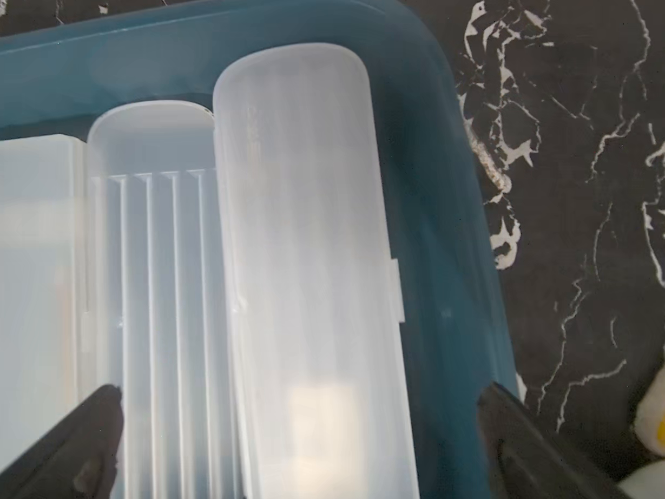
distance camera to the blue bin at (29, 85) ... 17.0 cm
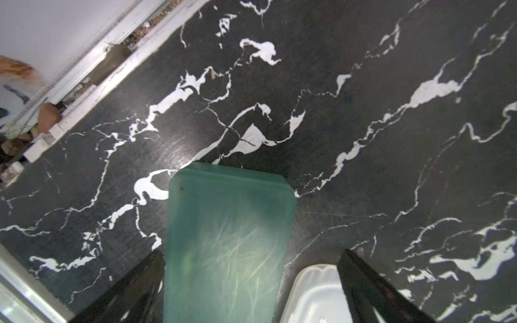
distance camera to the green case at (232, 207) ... 9.5 cm
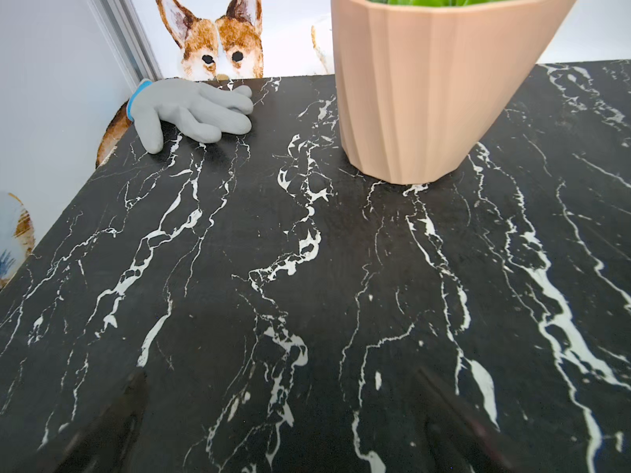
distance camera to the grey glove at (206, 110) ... 29.2 cm
